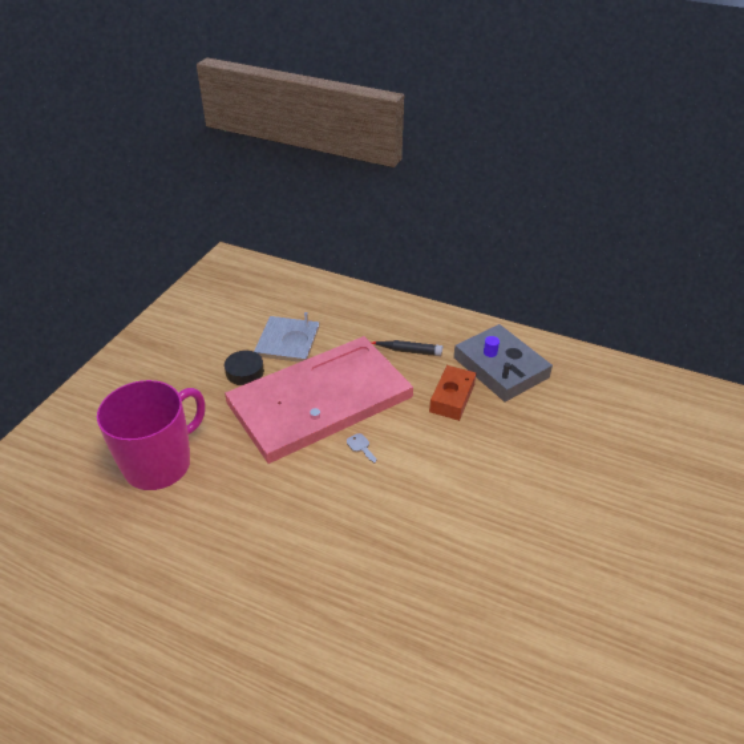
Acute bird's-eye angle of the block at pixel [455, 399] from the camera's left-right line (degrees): 68
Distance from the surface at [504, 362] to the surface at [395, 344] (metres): 0.14
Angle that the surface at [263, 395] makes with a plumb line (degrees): 90
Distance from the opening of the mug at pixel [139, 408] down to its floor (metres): 0.08
